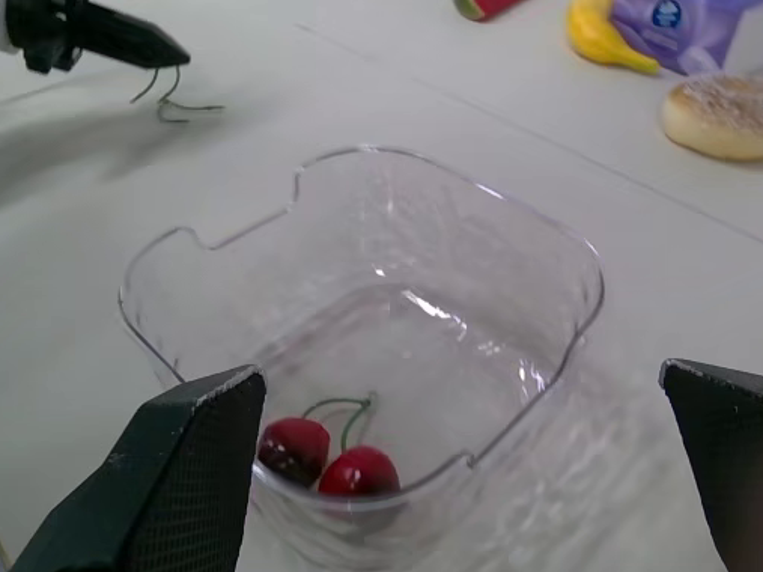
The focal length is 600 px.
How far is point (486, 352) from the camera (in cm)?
28.2
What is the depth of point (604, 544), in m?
0.22
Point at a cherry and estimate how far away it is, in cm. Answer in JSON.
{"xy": [294, 446], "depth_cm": 21.9}
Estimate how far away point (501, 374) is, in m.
0.27
